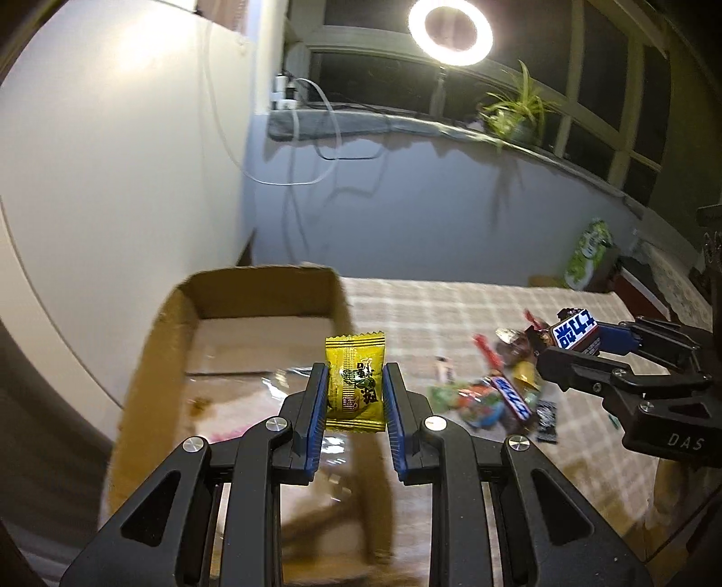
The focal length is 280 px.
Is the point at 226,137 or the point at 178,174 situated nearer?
the point at 178,174

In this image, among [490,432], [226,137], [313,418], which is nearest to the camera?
[313,418]

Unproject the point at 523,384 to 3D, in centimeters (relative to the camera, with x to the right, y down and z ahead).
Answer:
(17.6, 9.0, 24.4)

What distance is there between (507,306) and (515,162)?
54.7 centimetres

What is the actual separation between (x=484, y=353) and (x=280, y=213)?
0.633m

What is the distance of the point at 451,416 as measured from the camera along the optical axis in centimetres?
22.6

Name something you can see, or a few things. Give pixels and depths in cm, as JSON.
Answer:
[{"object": "yellow snack packet", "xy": [354, 382], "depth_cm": 11.5}, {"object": "cardboard box", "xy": [149, 361], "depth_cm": 17.6}, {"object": "checked tablecloth", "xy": [451, 307], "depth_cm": 34.1}]

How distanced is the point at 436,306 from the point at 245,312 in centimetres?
23.0

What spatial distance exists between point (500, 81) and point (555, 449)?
1080mm

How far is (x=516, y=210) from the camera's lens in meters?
0.729

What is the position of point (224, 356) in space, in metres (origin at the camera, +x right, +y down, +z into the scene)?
(-0.129, 0.055, 0.248)

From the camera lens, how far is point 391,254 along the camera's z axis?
32.36 inches

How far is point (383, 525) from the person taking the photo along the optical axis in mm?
120

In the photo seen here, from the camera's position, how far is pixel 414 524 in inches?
5.90

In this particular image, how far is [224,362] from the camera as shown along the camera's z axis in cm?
24.2

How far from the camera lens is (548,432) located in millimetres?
203

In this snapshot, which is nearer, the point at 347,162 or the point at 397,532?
the point at 397,532

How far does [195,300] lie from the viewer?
26.6 centimetres
